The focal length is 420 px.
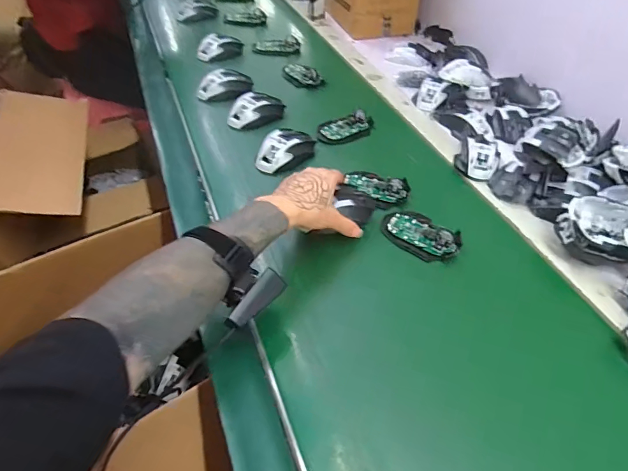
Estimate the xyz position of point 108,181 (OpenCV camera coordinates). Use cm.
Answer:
(-66.2, -17.5, 142.8)

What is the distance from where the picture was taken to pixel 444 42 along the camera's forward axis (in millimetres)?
1070

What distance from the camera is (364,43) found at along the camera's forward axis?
1.06 m

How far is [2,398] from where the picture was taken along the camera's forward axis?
23.7 centimetres

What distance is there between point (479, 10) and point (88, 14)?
124.2cm

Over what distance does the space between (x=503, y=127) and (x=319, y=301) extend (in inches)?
19.42

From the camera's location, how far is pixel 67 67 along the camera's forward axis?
1.49 meters

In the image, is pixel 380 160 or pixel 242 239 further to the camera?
pixel 380 160

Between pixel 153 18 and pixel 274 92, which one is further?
pixel 153 18

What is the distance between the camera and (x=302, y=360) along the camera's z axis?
0.57 metres

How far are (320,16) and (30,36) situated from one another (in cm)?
92.9

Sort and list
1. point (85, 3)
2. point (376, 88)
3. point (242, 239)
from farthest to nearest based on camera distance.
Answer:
point (85, 3)
point (376, 88)
point (242, 239)

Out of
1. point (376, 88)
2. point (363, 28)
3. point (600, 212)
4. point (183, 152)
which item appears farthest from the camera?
point (363, 28)

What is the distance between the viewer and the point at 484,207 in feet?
2.09

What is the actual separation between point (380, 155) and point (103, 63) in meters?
1.25

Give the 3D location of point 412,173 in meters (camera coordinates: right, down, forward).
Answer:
(0.176, -0.109, 0.722)

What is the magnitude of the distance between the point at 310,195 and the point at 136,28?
87.2 cm

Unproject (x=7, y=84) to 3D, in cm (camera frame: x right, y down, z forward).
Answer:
(-127.0, -63.0, 187.8)

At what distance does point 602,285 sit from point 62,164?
39.93 inches

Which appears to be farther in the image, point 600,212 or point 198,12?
point 198,12

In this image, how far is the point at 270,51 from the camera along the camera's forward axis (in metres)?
1.04

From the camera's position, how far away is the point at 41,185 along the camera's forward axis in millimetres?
893

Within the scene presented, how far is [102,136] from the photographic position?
1.38 m
